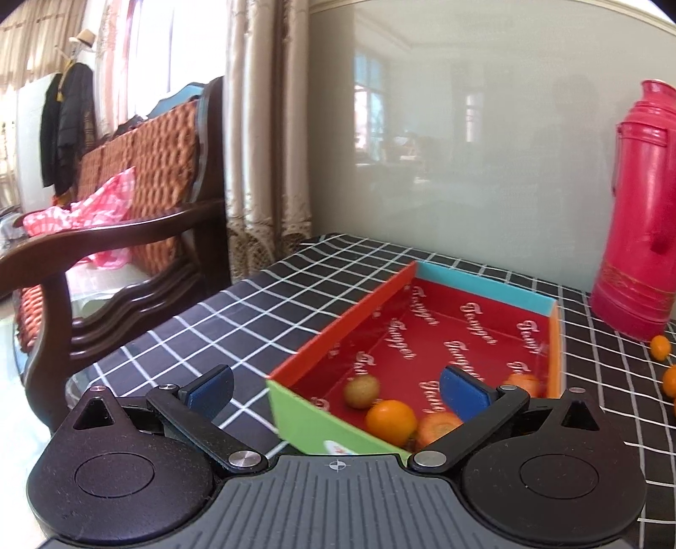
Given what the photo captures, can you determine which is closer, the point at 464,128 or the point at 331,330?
the point at 331,330

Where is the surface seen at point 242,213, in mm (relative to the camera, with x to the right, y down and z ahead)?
(-186, -154, 589)

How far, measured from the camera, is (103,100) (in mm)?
1113

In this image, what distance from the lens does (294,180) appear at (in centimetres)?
58.5

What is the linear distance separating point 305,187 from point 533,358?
509mm

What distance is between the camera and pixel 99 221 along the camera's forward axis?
78.9 cm

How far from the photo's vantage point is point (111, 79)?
1072mm

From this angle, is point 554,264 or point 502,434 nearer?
point 502,434

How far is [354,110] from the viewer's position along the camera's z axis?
21.71 inches

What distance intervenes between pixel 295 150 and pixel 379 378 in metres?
0.474

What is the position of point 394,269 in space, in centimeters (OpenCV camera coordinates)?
(8.6, -3.3, 46.8)

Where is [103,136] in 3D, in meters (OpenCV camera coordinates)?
(-1.274, -0.850, 1.211)

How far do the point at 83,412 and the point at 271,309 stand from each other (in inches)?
11.58

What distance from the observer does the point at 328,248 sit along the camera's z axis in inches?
21.61

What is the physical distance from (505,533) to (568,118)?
1.831 ft

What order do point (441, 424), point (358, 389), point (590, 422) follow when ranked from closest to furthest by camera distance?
1. point (590, 422)
2. point (441, 424)
3. point (358, 389)

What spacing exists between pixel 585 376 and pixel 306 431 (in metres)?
0.277

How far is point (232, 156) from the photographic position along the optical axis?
55.1 centimetres

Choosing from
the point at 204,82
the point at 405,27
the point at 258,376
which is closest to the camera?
the point at 258,376

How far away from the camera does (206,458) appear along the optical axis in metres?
0.061

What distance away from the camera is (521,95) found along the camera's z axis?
37.5 centimetres

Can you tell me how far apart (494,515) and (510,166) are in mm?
533

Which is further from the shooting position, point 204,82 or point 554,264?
point 204,82
